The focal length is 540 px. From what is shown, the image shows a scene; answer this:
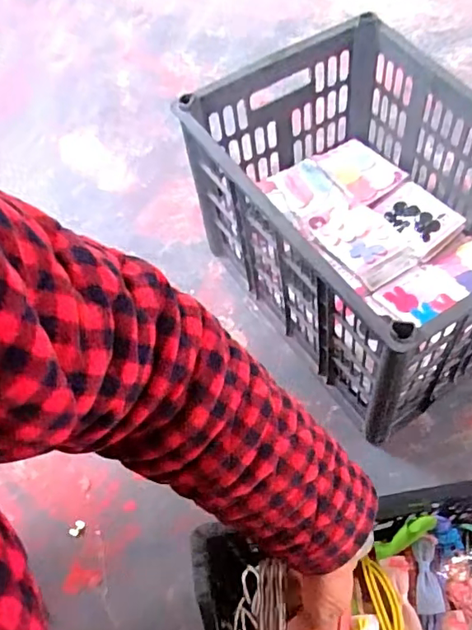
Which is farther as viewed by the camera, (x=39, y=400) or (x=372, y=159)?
(x=372, y=159)

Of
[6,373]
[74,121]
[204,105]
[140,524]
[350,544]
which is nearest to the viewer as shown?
[6,373]

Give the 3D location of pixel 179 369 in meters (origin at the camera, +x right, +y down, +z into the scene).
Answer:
(-0.030, 0.031, 0.301)

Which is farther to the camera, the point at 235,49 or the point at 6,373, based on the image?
the point at 235,49

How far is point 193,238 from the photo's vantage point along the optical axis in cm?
107.9

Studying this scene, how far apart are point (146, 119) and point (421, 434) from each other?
2.922 ft

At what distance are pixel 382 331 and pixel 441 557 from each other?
24.4cm

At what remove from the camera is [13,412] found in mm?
230

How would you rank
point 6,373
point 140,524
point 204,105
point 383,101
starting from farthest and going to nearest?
1. point 383,101
2. point 204,105
3. point 140,524
4. point 6,373

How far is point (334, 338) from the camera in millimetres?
711

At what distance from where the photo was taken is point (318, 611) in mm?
390

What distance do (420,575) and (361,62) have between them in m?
0.736

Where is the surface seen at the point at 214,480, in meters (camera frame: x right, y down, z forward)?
(-0.013, 0.105, 0.334)

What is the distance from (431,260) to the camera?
0.807 m

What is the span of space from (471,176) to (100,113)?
785 mm

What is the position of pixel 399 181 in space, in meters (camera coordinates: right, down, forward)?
(0.267, -0.207, 0.893)

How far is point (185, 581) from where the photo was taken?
67.3 cm

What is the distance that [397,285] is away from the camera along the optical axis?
0.784m

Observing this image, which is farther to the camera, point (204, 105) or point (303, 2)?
point (303, 2)

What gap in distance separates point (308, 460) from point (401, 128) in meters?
0.683

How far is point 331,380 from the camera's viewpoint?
0.791 metres

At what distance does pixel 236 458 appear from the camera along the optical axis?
0.331 meters

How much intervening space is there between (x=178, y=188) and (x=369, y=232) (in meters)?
0.446
